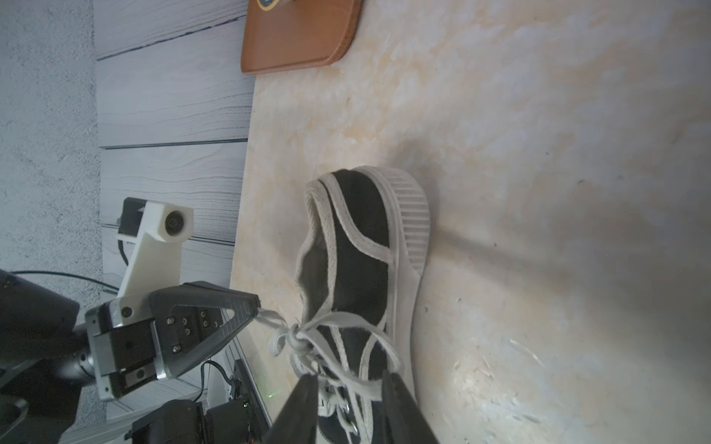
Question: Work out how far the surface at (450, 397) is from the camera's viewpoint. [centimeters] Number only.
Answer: 16.1

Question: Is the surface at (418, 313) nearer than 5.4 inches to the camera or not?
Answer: nope

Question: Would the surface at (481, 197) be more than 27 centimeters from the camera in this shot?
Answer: nope

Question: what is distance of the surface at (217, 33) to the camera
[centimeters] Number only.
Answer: 45.4

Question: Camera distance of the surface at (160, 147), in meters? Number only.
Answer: 0.478

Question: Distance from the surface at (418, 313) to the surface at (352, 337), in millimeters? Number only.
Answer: 62

